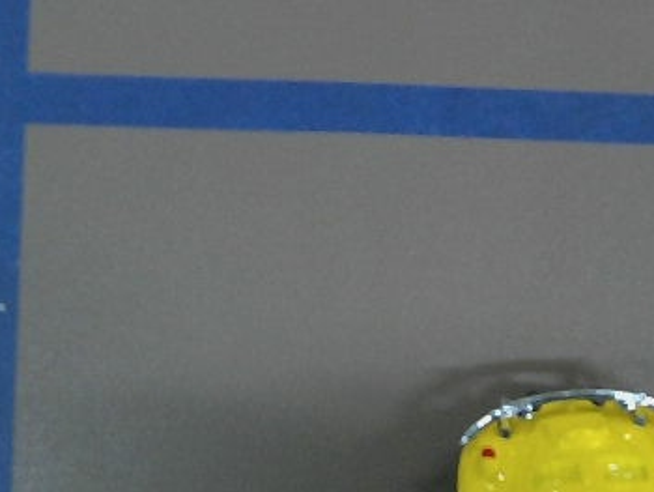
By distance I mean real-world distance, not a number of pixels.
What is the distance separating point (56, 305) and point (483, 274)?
87mm

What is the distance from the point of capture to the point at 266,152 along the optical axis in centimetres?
17.9

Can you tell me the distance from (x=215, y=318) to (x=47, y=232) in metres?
0.039

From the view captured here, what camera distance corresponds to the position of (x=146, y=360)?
0.595 ft

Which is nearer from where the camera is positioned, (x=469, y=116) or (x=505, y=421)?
(x=505, y=421)

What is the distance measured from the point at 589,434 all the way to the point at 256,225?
7.8 centimetres

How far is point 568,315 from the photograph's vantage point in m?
0.171

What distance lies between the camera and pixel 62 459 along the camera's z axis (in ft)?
0.600

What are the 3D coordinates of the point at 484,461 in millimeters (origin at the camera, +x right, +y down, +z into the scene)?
(28, 38, 149)

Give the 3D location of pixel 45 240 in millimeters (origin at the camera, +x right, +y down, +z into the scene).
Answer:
(-57, -1, 184)

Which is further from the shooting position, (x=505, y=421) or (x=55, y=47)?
(x=55, y=47)

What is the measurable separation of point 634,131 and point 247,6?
83mm

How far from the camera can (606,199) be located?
6.72 inches

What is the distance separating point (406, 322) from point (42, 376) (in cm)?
7.5

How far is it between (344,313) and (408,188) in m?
0.029

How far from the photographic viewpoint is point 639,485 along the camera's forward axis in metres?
0.137

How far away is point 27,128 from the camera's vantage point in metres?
0.185

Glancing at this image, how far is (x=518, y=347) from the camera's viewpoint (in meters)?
0.172

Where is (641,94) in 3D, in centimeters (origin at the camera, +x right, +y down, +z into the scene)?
(6.4, -3.1, 17.0)

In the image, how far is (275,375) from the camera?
17.8 cm

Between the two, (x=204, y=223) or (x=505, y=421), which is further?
(x=204, y=223)
